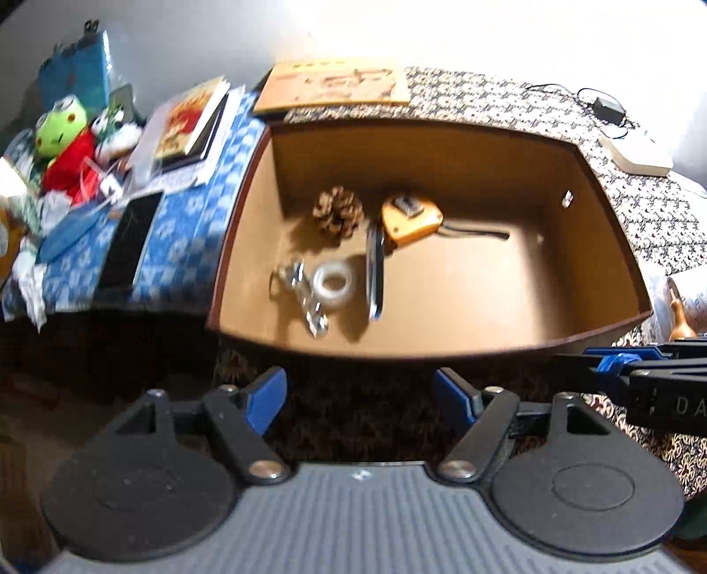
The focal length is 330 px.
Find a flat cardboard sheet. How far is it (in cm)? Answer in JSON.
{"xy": [336, 86], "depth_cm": 47.7}
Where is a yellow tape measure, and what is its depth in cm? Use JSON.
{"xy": [411, 219], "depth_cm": 32.8}
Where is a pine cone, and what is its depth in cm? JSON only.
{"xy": [338, 212], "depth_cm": 31.8}
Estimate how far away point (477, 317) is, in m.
0.300
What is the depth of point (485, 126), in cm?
27.0
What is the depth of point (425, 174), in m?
0.329
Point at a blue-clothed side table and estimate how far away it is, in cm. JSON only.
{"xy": [177, 247], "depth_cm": 36.5}
